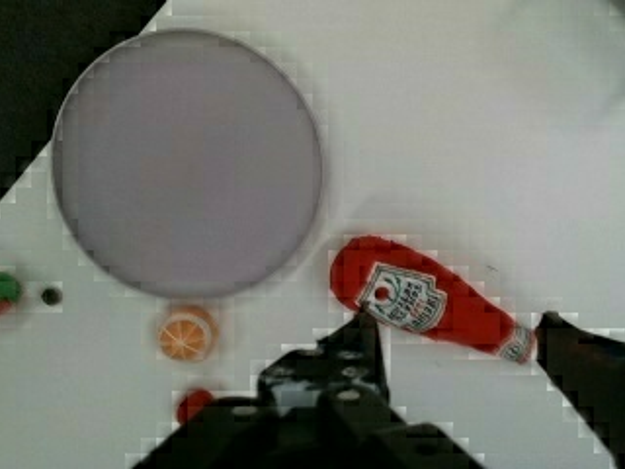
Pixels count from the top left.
Question: What distance is the surface at x=416, y=368 from the camera at? Measure in mm. Return JSON.
Answer: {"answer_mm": 572}

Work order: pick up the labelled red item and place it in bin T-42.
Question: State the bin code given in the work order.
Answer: The bin code is T-42.

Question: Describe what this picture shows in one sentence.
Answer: A black gripper reaches over a white surface holding a round grey disc, a red ketchup-bottle-shaped item with a label, an orange citrus-like piece and a few other small objects.

Question: How far into the scene is the bottle located at x=424, y=309, counting from the camera? Measure in mm. Return JSON.
Answer: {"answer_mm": 542}

Question: How far would I have to move to get from the bottle located at x=424, y=309 to the surface at x=118, y=409 in a straight line? Measure in mm. Return JSON.
Answer: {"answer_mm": 307}

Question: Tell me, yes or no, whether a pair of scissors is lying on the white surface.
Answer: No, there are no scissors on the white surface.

